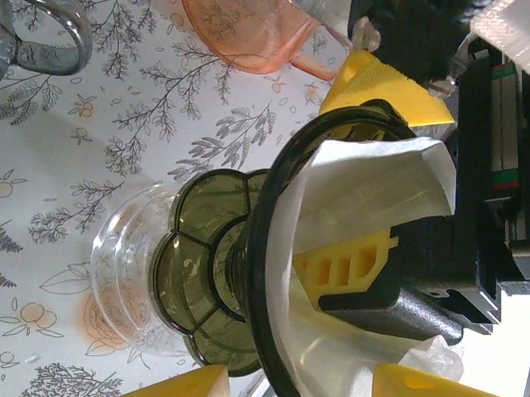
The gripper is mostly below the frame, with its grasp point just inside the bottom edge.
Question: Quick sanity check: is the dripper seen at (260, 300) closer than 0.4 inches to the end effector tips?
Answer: No.

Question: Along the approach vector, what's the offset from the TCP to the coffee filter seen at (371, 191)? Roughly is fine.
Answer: About 2 inches.

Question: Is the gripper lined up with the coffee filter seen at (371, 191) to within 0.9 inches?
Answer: No.

